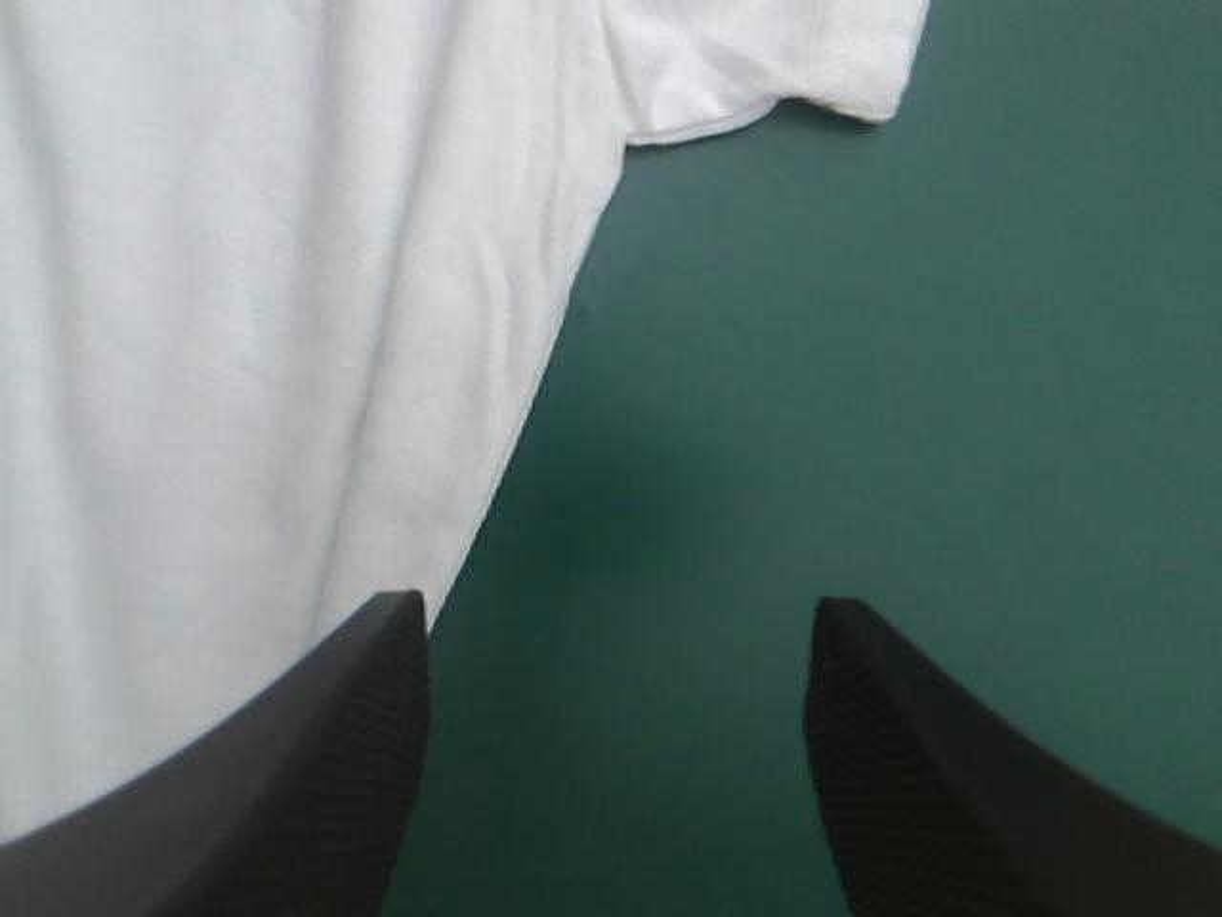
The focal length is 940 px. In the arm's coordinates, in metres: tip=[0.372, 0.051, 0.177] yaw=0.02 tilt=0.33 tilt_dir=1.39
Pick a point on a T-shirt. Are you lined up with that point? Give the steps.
T-shirt: pixel (298, 220)
Spot straight below the gripper: (586, 541)
Offset right in the picture ≈ -0.063 m
Offset up in the picture ≈ 0.070 m
Picture right, in the arm's axes = (cos(yaw), sin(yaw)) = (cos(0.02), sin(0.02)) = (1.000, 0.020)
Picture up, in the arm's axes = (-sin(yaw), cos(yaw)) = (-0.020, 1.000)
Move = offset right * picture right + offset up * picture up = -0.063 * (1.000, 0.020) + 0.070 * (-0.020, 1.000) = (-0.064, 0.069) m
New position = tip + move = (0.372, 0.051) + (-0.064, 0.069) = (0.308, 0.120) m
Distance to move = sqrt((-0.064)^2 + 0.069^2) = 0.094 m
Lined up (within 0.02 m)? 0.094 >= 0.02, so no
